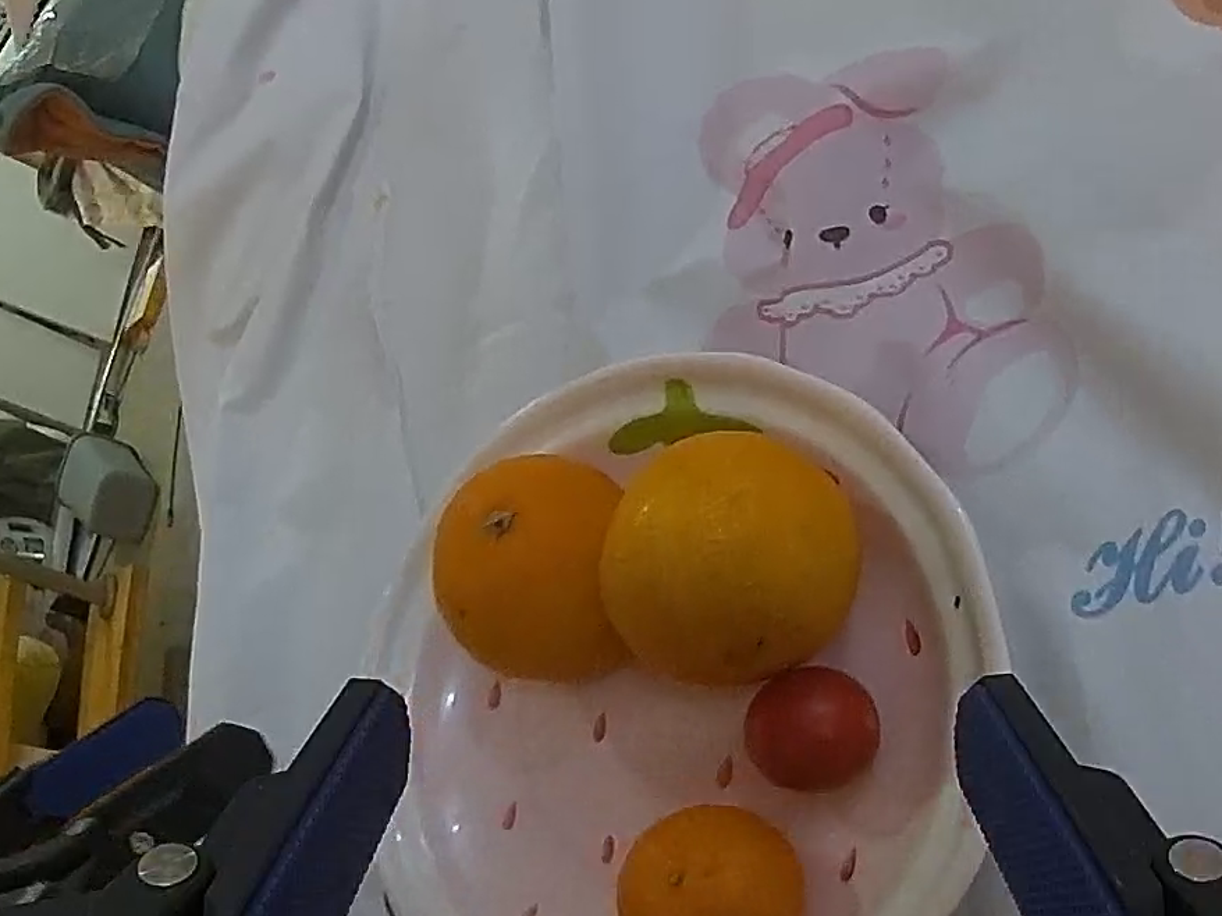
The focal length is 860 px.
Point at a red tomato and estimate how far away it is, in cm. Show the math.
Pixel: (812, 725)
Edge pixels: (743, 729), (880, 729)
Size in pixels = 880 − 743 = 137 px
True size ≈ 3.2 cm
Distance from the camera = focal length × true size ÷ size in pixels = 860 × 3.2 ÷ 137 = 20.1 cm
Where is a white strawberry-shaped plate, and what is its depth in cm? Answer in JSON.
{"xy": [940, 622], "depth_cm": 18.7}
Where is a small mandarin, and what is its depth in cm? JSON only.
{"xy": [711, 893], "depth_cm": 17.7}
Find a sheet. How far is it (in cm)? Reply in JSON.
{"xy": [1132, 373], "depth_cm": 17.9}
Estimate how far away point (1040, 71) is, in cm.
21.0
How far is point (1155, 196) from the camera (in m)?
0.183
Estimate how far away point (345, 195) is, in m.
0.381
